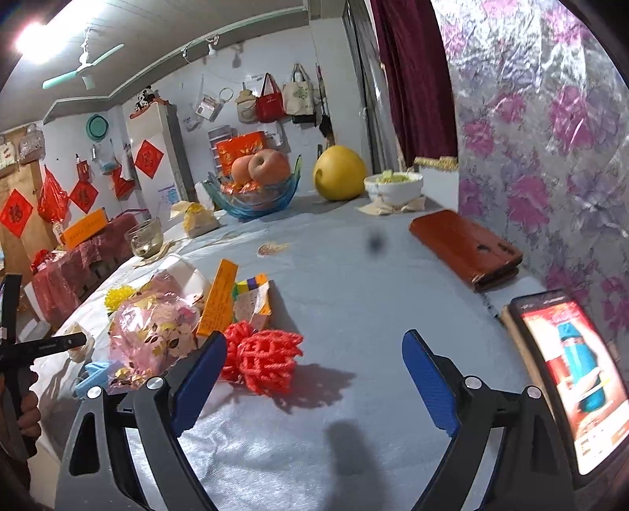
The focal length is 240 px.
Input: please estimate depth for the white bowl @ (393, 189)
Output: Approx. 38.3cm
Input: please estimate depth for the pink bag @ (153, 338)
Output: Approx. 14.2cm
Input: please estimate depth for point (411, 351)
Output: Approx. 10.1cm
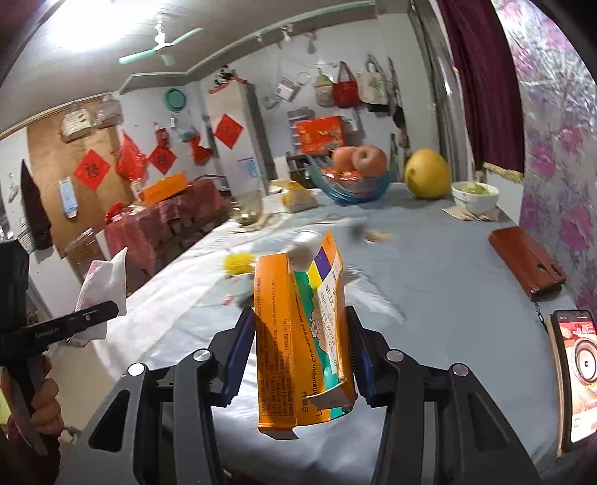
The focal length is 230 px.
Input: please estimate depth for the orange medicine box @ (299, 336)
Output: Approx. 10.7cm
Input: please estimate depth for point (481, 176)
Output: Approx. 77.5cm
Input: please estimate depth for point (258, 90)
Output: Approx. 220.3cm
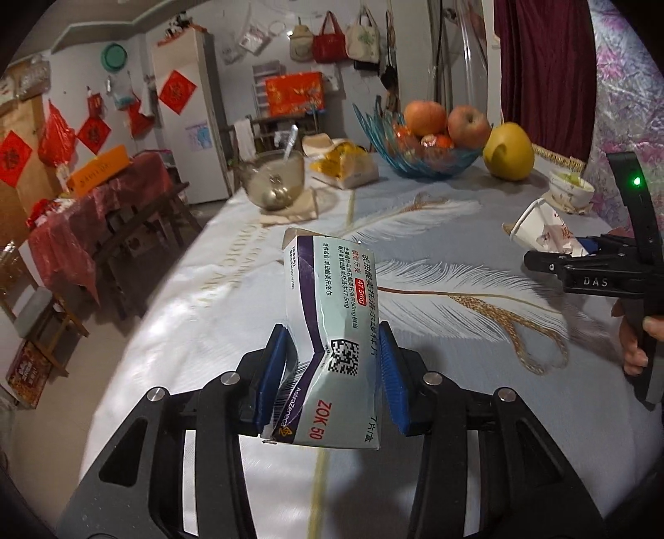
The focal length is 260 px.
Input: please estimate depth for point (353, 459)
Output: Approx. 12.1cm
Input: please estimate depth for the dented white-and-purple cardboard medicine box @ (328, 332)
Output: Approx. 10.8cm
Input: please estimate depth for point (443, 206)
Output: Approx. 34.7cm
